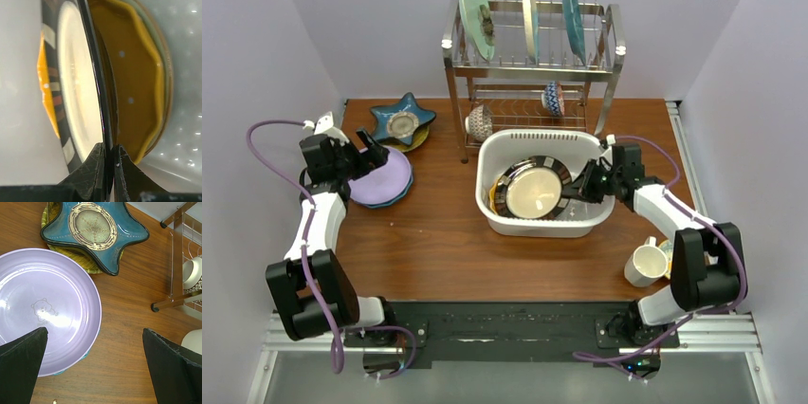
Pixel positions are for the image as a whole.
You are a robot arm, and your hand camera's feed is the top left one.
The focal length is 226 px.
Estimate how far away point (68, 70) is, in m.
0.231
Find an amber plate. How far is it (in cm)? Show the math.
Position in the image: (133, 65)
Edges: (118, 0), (150, 146)
Size in the image = √((150 − 118)² + (146 − 0)²) = 149 px
Real size ≈ 12.9 cm
Distance from the camera = focal length × real size / size in the image = 226 × 12.9 / 149 = 19.6 cm
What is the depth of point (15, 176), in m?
0.277
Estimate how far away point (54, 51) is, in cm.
24.0
